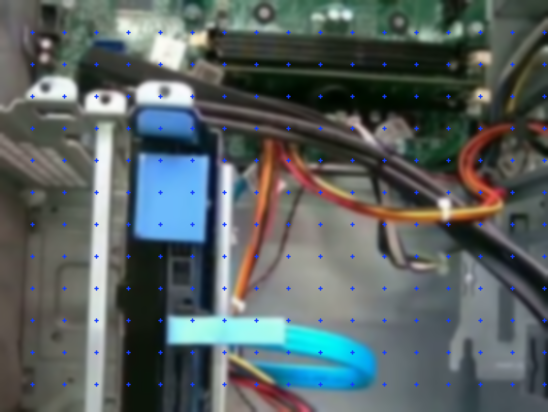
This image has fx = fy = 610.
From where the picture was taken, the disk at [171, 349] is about 18cm away.
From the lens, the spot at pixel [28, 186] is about 32cm away.
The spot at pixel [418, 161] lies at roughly 35cm from the camera.
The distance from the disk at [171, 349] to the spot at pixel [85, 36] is 21cm.
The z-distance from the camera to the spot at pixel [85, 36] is 33cm.
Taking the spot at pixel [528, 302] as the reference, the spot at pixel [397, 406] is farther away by 10cm.
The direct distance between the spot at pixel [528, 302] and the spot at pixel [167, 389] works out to 14cm.
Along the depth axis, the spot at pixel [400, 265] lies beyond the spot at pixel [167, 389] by 13cm.
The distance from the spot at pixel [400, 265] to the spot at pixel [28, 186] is 20cm.
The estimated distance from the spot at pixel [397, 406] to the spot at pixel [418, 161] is 14cm.
